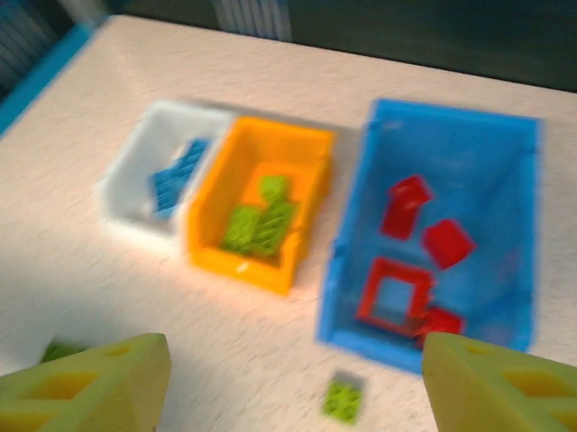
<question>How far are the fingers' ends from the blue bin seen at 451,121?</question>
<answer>0.317 m</answer>
